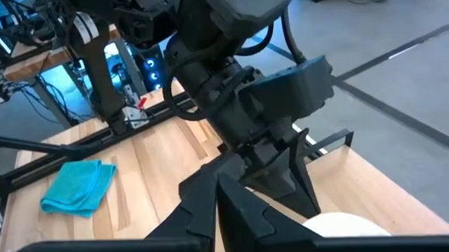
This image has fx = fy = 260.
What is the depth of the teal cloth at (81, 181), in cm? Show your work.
Physical size ≈ 14.7 cm
Edge pixels: (64, 213), (92, 161)
Size in pixels = √((92 - 64)² + (213 - 161)²) = 59 px
Distance from the camera = focal length · physical size / size in pixels = 260 · 14.7 / 59 = 64.8 cm
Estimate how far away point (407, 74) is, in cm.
186.6
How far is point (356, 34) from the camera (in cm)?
239.6
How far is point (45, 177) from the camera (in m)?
0.72
